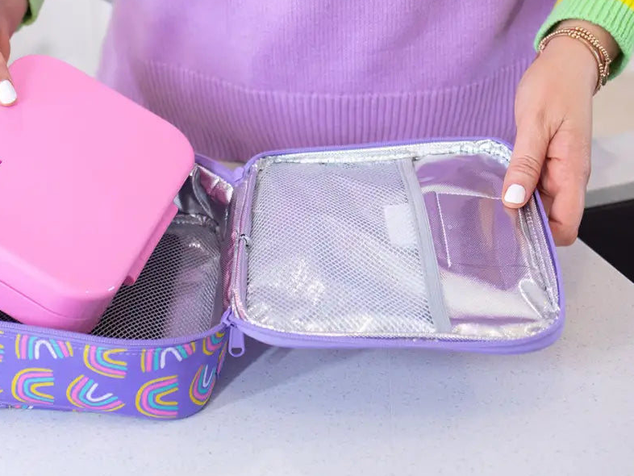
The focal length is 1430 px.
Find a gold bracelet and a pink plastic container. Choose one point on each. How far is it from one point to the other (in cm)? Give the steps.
Gold bracelet: pixel (590, 45), depth: about 112.9 cm
Pink plastic container: pixel (47, 197), depth: about 102.0 cm
Difference across the image: about 43.1 cm
Depth difference = 112.9 - 102.0 = 10.9 cm
Distance = sqrt(difference across the image^2 + depth difference^2) = sqrt(43.1^2 + 10.9^2) = 44.5 cm
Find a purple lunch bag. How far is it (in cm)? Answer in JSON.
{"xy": [263, 285], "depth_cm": 101.9}
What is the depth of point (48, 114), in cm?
108.9
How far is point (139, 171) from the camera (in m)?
1.075
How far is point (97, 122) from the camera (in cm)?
109.6
